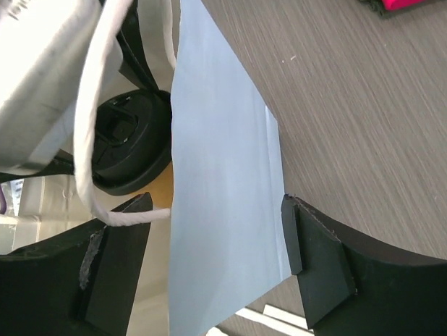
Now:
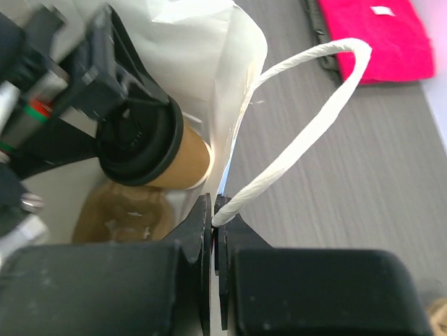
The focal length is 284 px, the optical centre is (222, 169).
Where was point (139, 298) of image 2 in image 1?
on the gripper
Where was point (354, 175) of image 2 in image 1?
[418, 110]
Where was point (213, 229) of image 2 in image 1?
on the gripper
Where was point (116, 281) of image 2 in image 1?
on the gripper
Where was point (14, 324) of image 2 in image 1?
on the gripper
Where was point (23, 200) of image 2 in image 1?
moved
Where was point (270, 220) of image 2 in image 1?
[321, 173]
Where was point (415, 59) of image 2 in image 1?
out of view
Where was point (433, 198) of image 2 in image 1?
out of view
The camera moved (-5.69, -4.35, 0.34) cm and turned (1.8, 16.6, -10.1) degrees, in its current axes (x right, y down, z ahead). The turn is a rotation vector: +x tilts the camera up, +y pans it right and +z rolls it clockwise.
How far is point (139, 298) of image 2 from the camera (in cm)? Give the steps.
In image 1: it moves with the camera, so can't triangulate
Depth ~ 3.1 cm
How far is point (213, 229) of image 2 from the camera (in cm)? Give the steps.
In image 1: it moves with the camera, so can't triangulate
Depth ~ 9.9 cm
